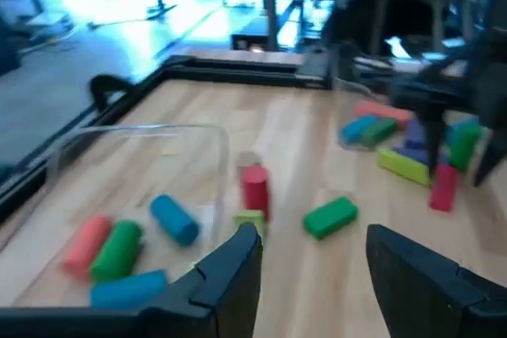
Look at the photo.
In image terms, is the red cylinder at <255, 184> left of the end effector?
Yes

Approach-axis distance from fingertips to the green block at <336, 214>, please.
~25 centimeters

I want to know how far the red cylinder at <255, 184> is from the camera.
~36 centimeters

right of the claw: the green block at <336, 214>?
Yes

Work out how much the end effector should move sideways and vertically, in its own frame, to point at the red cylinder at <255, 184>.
4 centimeters left and 7 centimeters down

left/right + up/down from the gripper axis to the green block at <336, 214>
5 centimeters right and 11 centimeters down

